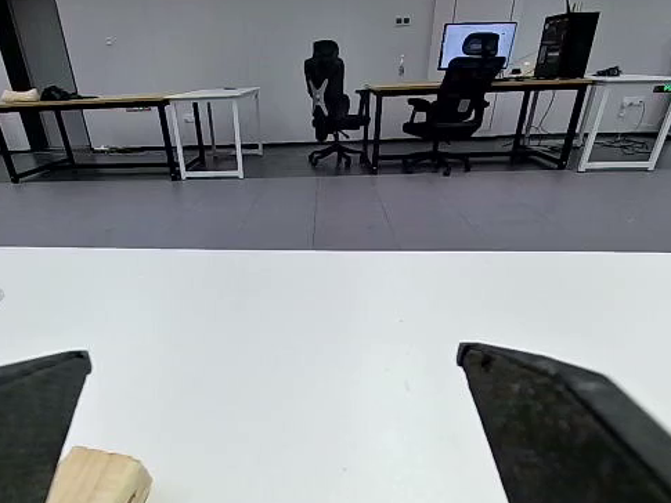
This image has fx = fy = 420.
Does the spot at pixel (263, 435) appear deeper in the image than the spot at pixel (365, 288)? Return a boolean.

false

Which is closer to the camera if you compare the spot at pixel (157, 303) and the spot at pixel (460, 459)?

Looks like the spot at pixel (460, 459).

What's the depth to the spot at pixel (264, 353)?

Its depth is about 27 cm.

